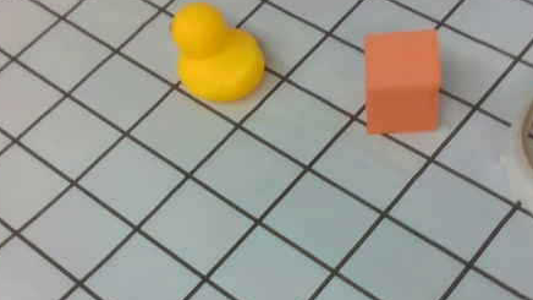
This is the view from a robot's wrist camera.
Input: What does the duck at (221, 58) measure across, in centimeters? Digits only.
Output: 5.4
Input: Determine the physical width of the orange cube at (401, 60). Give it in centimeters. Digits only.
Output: 3.5
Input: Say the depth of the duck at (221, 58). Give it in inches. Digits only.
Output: 15.6
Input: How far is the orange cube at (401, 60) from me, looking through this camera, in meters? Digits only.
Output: 0.361
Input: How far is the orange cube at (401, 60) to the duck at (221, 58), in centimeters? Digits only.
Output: 9.7
